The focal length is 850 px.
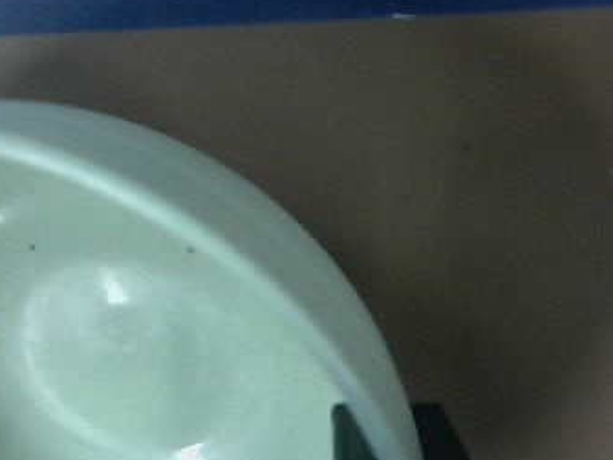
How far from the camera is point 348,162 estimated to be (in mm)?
155

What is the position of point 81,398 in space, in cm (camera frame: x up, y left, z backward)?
(-3.6, 4.8, -18.8)

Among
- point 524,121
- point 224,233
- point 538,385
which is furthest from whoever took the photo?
point 538,385

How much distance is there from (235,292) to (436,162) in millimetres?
47

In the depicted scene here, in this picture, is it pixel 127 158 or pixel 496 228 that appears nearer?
pixel 127 158

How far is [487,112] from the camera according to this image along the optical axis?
0.485 feet

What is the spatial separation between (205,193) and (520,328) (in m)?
0.069

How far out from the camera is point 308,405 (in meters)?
0.174

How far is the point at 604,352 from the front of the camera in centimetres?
16.5

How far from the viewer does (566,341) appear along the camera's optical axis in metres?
0.164

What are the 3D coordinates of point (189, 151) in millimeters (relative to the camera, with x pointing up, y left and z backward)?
(14, 21, -150)

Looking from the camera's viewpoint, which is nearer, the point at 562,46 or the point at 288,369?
the point at 562,46

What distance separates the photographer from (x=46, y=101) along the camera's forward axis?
16.0cm

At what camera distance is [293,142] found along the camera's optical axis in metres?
0.155

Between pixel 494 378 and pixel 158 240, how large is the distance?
71 mm

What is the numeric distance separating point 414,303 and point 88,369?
0.071 meters

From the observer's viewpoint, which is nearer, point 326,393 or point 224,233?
point 224,233

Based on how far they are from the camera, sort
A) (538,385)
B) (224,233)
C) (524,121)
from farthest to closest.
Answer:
1. (538,385)
2. (524,121)
3. (224,233)

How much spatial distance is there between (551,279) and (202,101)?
7.3 centimetres

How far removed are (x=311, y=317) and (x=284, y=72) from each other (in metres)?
0.047

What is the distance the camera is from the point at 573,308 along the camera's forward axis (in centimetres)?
16.1

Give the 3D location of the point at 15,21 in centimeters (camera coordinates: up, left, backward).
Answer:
(3.8, 5.3, -15.4)

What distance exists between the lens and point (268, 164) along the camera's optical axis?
0.516 feet
